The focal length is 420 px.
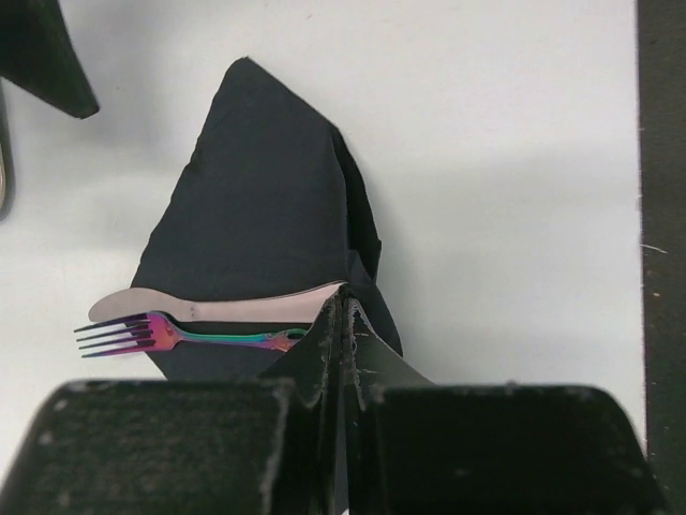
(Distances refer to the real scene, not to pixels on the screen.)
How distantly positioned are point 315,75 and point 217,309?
0.143 meters

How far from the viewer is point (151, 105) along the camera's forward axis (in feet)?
0.881

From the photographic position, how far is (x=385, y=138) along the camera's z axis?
198 millimetres

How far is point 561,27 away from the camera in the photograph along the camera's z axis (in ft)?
0.532

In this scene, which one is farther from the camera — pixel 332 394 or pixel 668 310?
pixel 668 310

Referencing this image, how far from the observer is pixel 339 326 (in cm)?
11.7

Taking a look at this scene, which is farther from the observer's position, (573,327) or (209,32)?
(209,32)

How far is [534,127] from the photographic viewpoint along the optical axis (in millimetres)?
169

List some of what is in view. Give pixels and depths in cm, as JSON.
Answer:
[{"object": "knife", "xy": [215, 309], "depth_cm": 25.0}, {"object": "black strip", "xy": [664, 215], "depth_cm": 15.3}, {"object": "fork", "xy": [162, 336], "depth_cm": 27.3}]

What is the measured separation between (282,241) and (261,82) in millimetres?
87

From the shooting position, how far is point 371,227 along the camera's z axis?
0.664 ft

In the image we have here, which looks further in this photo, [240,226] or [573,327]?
[240,226]

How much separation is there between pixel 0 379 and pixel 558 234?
48.6 cm

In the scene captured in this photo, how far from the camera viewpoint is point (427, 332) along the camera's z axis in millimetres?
196

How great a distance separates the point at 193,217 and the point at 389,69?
14.4 cm

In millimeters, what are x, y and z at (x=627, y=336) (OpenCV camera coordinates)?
(108, 29, 160)

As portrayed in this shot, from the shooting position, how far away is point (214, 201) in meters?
0.247

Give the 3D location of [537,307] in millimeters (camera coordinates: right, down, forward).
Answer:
(80, 19, 174)
